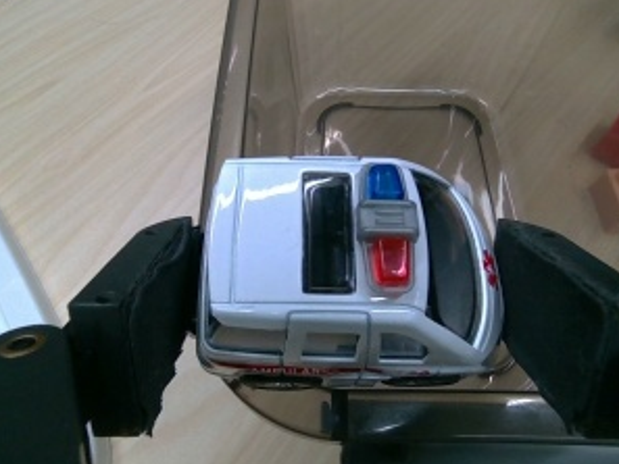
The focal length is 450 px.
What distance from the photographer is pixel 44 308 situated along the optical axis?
0.781 ft

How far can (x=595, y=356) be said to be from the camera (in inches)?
2.53

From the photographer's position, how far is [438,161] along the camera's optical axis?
0.281 meters

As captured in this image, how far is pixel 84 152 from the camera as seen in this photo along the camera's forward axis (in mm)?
289

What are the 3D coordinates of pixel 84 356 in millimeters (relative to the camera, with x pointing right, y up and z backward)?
(-32, -18, -63)

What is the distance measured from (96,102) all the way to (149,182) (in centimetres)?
8.0

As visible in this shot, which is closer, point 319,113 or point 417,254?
point 417,254

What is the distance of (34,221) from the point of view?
26.7 centimetres

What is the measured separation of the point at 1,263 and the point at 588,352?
27.6 cm

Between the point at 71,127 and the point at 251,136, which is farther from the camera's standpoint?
the point at 71,127

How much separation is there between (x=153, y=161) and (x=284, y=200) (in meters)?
0.228

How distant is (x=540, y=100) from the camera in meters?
0.302

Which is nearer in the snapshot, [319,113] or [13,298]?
[13,298]

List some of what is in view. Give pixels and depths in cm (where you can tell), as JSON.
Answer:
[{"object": "clear smoky plastic bin", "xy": [261, 71]}, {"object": "white toy ambulance", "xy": [349, 275], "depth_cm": 7.3}]

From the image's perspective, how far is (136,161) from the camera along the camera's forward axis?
285 millimetres

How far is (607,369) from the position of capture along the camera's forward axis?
0.064m

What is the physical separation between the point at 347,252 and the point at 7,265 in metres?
0.241

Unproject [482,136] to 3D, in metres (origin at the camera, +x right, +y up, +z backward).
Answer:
(0.111, 0.061, -0.289)
